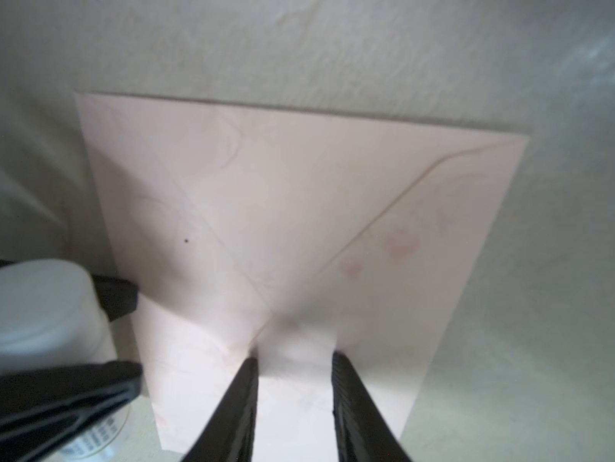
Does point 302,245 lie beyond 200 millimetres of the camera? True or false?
false
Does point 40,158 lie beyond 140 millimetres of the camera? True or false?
false
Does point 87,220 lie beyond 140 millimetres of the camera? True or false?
false
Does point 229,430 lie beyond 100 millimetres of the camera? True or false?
false
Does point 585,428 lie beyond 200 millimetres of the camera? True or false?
false
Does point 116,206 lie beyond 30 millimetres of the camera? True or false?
true
